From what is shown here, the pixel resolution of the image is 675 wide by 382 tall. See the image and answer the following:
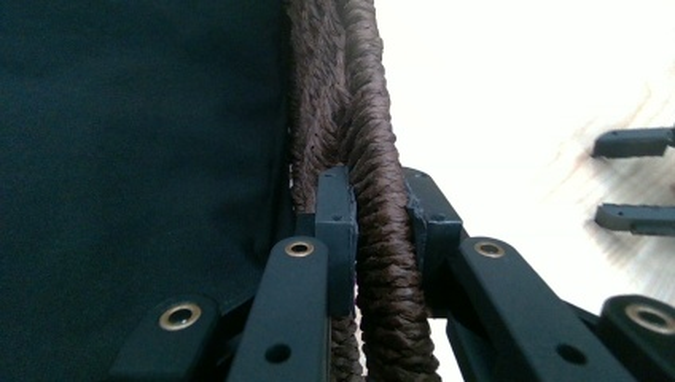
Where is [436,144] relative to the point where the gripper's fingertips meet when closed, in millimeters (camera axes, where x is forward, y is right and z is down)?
(122, 57, -34)

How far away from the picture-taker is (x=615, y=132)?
24.0 cm

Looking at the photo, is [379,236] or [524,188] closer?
[379,236]

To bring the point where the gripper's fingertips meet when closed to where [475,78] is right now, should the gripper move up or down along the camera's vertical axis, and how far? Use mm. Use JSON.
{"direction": "up", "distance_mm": 87}

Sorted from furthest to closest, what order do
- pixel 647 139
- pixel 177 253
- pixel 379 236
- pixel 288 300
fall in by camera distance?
pixel 647 139
pixel 177 253
pixel 379 236
pixel 288 300

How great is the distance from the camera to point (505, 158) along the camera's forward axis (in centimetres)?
24.1

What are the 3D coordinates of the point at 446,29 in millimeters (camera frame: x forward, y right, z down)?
(271, 86, -128)

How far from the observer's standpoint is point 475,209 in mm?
223

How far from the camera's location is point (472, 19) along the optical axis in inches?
11.04

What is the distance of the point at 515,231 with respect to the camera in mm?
223

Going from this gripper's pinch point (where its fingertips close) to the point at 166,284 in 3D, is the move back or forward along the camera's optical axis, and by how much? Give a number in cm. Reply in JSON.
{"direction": "forward", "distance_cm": 4.9}

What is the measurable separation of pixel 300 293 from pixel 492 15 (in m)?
0.31

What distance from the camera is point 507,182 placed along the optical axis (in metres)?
0.23

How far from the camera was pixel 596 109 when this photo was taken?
277mm

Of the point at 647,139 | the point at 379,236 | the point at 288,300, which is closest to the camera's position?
the point at 288,300

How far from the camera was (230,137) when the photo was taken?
0.583 feet

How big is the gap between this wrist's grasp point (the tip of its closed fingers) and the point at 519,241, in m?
0.16

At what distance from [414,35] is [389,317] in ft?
0.79

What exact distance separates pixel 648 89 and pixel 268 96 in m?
0.33

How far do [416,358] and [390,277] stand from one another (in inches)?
0.68

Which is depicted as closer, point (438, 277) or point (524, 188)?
point (438, 277)

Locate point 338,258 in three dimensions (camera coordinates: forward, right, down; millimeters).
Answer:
(79, 0, 15)

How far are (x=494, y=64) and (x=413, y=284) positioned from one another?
25.0 centimetres

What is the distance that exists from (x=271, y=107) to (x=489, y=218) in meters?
0.15

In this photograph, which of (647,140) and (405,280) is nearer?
(405,280)

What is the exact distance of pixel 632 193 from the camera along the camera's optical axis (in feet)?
0.84

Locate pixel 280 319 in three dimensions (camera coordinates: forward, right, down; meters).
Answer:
(0.056, -0.009, 0.021)
